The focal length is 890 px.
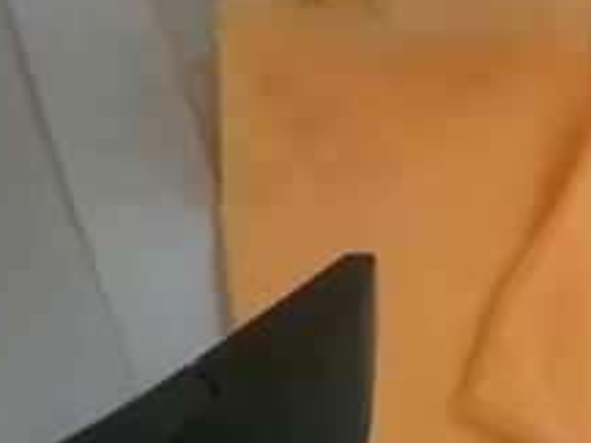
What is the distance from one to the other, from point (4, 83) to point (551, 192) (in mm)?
194

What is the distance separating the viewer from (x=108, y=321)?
0.932 ft

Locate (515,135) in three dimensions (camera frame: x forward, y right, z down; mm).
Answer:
(332, 85, -33)

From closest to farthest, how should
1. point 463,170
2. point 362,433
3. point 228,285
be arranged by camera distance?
point 362,433
point 228,285
point 463,170

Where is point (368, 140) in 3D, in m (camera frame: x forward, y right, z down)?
(0.317, 0.027, -0.029)

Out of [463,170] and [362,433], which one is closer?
[362,433]

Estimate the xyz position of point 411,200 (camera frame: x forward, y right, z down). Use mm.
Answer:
(317, 42, -8)

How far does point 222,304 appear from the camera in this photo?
0.294 m

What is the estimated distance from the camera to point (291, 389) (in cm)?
7.3

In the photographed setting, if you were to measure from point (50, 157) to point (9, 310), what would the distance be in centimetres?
4.8

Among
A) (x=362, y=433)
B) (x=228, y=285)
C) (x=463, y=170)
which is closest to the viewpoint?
(x=362, y=433)

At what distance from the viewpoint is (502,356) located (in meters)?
0.305

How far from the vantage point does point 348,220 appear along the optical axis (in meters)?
0.309

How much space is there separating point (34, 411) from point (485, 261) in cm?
15.3

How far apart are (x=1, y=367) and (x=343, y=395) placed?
0.207 m

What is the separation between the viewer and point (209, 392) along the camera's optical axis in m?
0.073

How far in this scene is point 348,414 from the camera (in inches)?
3.53

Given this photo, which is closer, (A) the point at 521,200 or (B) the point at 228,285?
(B) the point at 228,285

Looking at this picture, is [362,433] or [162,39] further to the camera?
[162,39]

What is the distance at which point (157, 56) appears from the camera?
1.018ft

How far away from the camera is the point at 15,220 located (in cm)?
28.4

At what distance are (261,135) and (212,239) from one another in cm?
3.9
